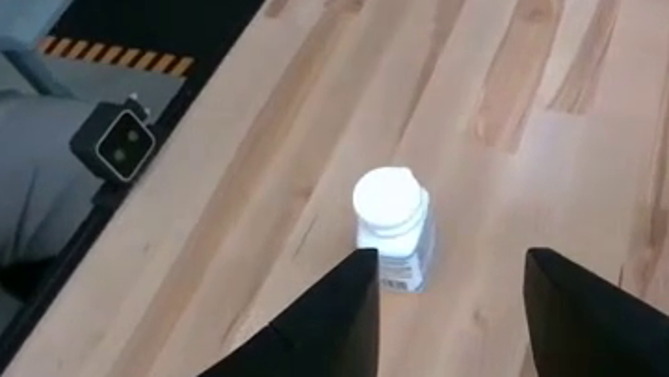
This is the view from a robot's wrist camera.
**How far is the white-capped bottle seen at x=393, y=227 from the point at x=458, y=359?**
The white-capped bottle seen at x=393, y=227 and the point at x=458, y=359 are 98 millimeters apart.

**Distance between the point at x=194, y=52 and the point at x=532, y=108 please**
The actual distance between the point at x=194, y=52 and the point at x=532, y=108 is close to 1672 millimeters.

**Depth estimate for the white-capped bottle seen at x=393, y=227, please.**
Along the camera's viewing axis, the white-capped bottle seen at x=393, y=227 is 334 millimeters out.

